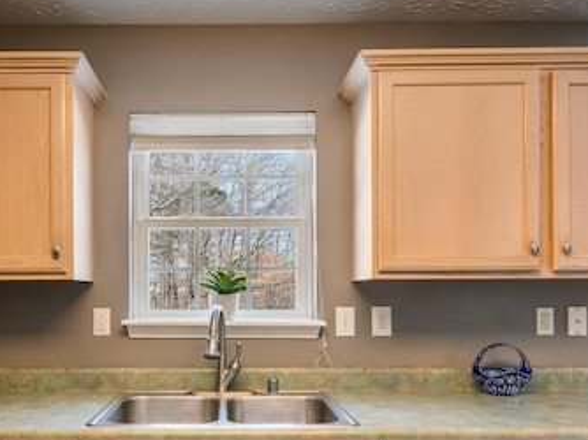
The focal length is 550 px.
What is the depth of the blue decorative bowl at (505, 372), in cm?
208.9
